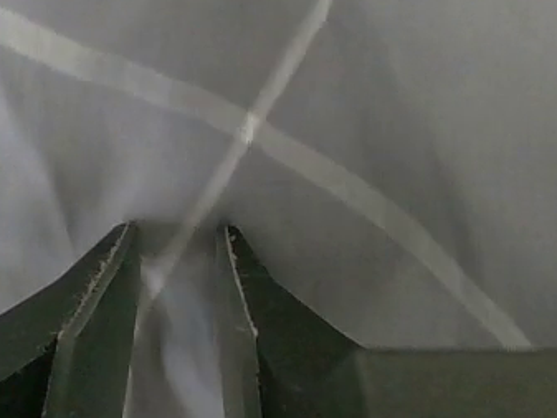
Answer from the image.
Prompt: Estimate the camera's range to the point at (95, 139). (in millimetres)
Response: 127

Prompt: What depth would a depth sensor at the camera report for the point at (136, 124)? (in millimetres)
Response: 124

Prompt: I want to know how far the point at (5, 96) is from the camera. (in millimetres)
Response: 127

